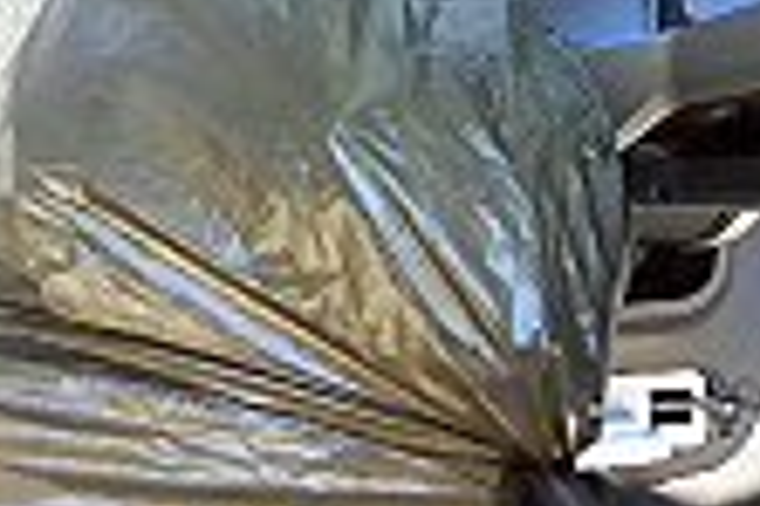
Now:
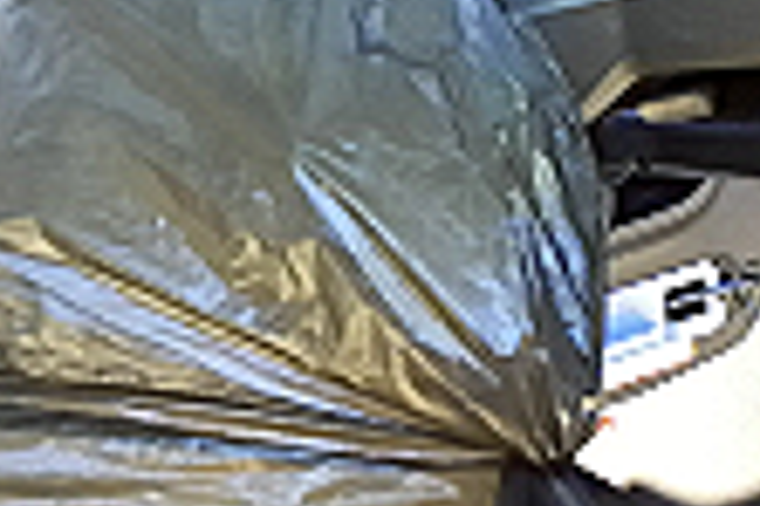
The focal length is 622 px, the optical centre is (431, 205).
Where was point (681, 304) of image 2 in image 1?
[667, 408]
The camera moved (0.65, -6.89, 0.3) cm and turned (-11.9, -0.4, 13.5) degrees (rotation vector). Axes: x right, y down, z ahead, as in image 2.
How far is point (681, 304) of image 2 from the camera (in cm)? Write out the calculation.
Same point in image 1: (667, 408)
Lens distortion: small
With the camera's turn undone = (667, 408) rotated by (11.9, 0.4, -13.5) degrees = (688, 216)
Shift in y = 216 - 304 = -88 px
Pixels from centre = 216 - 205 = 11 px
Depth = (focal length * move down - pixels from centre * move ahead) / shift = (622 * (-6.89) - 11 * 0.3) / (-88) = (-4285.58 - 3.3) / (-88) = -4288.88 / (-88) = 48.7 cm
